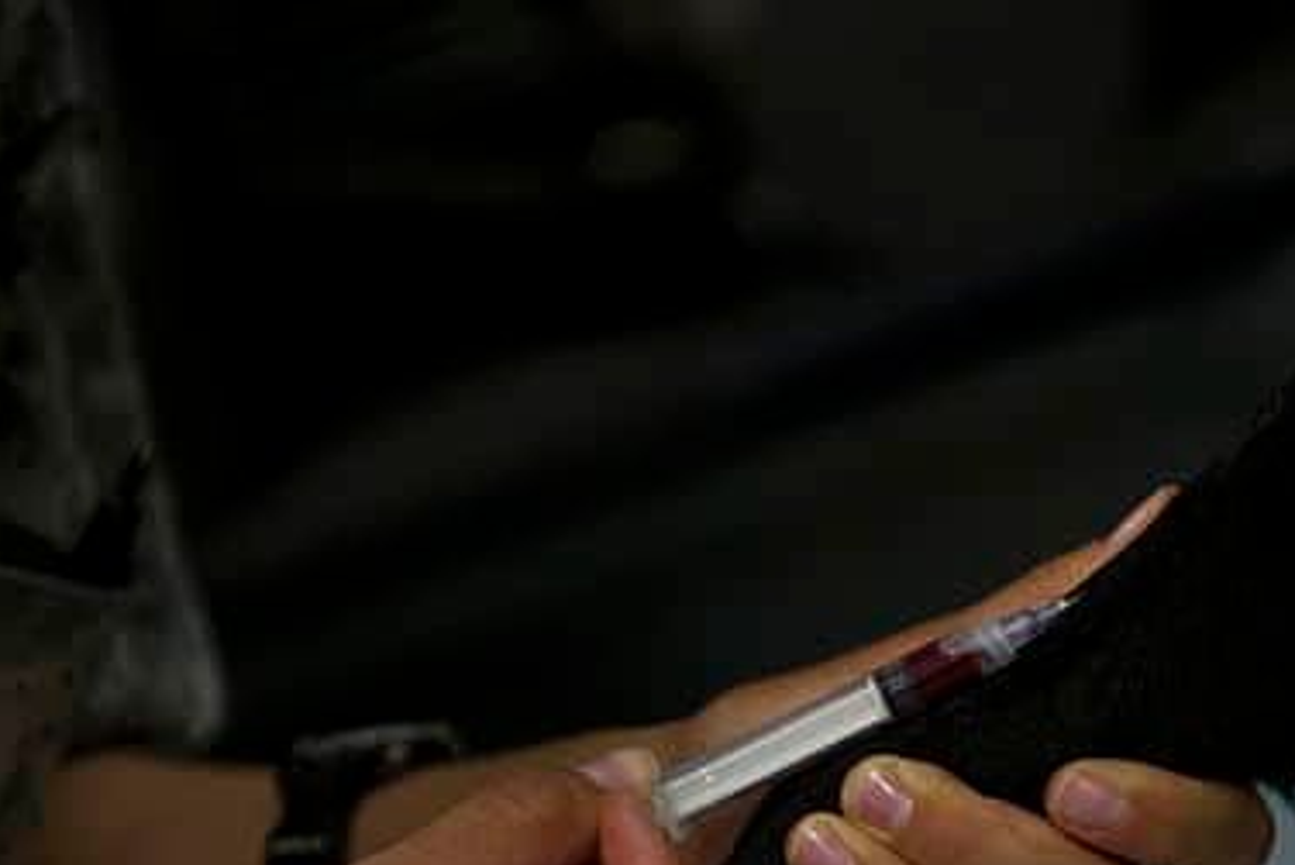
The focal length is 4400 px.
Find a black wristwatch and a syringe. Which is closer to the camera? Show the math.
Black wristwatch: pixel (342, 794), depth: about 103.6 cm
Syringe: pixel (848, 715), depth: about 90.0 cm
Depths: 90.0 < 103.6
Closer: syringe
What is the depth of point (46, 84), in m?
1.00
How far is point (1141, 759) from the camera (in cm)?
86.9
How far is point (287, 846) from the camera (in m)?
1.01
